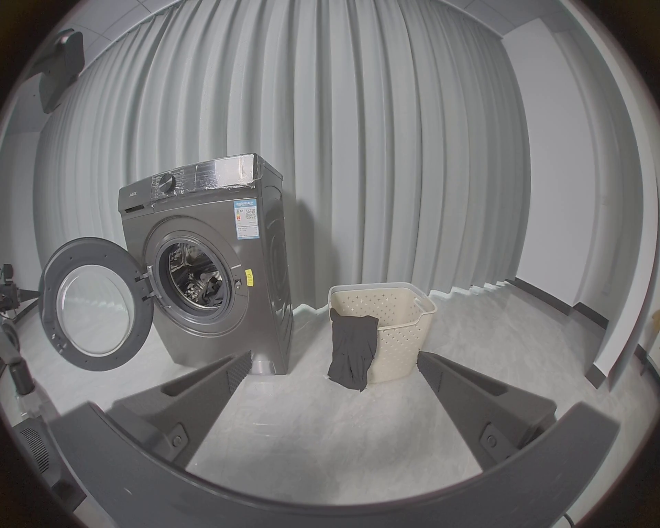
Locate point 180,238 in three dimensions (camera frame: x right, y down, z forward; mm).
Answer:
(-482, -82, 465)

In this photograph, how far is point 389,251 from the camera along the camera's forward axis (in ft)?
3.762

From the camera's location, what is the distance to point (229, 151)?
85.8cm

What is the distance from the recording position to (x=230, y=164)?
412mm

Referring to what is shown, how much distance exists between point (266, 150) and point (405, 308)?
1097 mm

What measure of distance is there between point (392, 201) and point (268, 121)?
861 mm

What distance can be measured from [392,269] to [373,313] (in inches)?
18.53

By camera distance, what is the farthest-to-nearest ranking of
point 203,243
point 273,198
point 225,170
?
point 273,198
point 203,243
point 225,170

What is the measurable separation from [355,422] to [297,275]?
85.9 centimetres

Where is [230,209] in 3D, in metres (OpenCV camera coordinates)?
(-0.281, -0.153, 0.450)

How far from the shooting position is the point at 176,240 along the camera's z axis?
46.4 cm

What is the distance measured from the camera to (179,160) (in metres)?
0.766

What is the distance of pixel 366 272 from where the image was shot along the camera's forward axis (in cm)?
117.9

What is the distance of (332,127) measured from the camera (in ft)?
2.928

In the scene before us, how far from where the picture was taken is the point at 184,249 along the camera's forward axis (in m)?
0.773

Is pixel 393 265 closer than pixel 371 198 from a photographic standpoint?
No

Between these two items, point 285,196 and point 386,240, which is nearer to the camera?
point 285,196

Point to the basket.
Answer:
[392,323]
